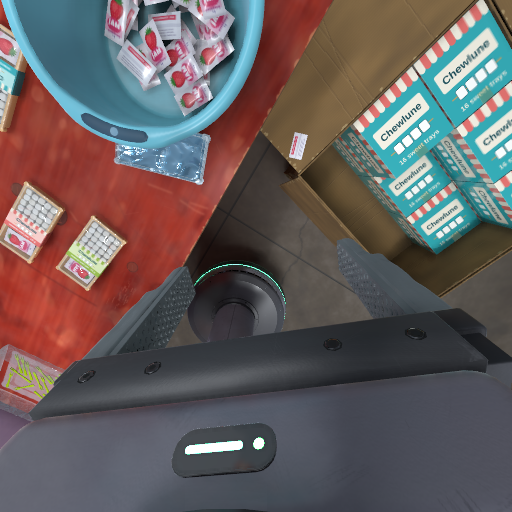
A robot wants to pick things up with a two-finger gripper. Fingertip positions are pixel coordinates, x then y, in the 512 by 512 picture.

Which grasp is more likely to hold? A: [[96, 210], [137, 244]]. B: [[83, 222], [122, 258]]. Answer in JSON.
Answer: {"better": "B", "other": "off_balance"}

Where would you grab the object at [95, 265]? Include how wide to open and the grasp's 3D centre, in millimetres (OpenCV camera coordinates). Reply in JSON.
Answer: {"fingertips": [[73, 237], [114, 268]], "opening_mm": 90, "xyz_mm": [-302, -5, 461]}

